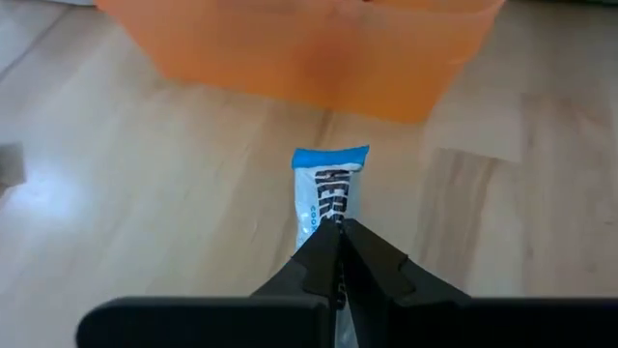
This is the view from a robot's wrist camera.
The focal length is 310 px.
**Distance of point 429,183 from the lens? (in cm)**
Approximately 15 cm.

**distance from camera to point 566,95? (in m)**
Approximately 0.17 m.

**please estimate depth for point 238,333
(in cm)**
Approximately 4 cm.

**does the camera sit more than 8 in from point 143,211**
No.

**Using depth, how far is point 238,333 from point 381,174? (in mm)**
Approximately 124 mm.

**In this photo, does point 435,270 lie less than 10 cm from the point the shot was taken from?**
No.

